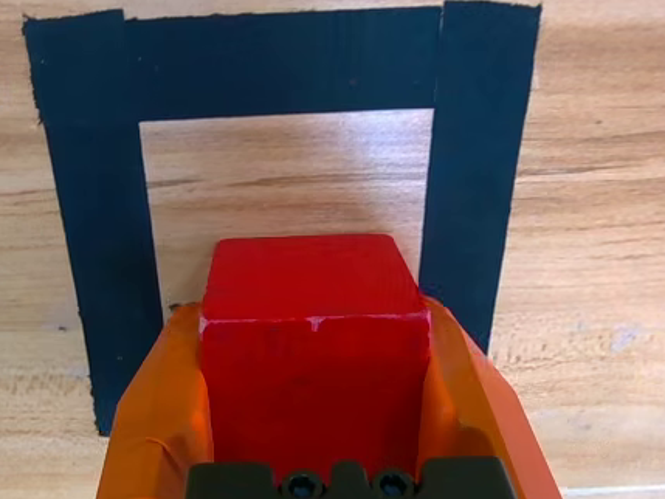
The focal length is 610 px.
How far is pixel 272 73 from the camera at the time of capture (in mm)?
126

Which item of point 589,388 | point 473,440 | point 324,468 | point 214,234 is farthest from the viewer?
point 589,388

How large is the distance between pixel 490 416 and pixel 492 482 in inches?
0.82

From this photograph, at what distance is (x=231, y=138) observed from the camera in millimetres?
130

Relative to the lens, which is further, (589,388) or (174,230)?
(589,388)

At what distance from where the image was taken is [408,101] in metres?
0.132

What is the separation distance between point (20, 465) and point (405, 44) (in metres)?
0.145

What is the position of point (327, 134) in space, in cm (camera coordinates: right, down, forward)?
(-0.1, -2.4, 13.3)

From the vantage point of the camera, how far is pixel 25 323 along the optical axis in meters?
0.140

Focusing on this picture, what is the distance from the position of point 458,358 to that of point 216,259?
52mm

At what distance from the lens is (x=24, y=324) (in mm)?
140

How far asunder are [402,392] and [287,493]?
41 millimetres

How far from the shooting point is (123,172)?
130 mm

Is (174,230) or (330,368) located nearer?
(330,368)

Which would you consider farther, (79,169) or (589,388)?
(589,388)

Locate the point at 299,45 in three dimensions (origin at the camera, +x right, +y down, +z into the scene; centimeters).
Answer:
(-0.7, -4.1, 12.5)

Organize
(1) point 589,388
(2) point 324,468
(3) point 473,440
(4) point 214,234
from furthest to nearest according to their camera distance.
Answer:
(1) point 589,388 > (4) point 214,234 > (2) point 324,468 > (3) point 473,440

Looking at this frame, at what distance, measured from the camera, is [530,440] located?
0.099 meters

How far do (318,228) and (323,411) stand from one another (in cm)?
4.5

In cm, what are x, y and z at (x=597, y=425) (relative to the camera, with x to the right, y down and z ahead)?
(7.3, 4.9, 17.3)

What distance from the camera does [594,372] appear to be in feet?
0.545

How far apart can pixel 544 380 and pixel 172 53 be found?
12.3cm

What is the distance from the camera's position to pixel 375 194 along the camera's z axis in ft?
0.457
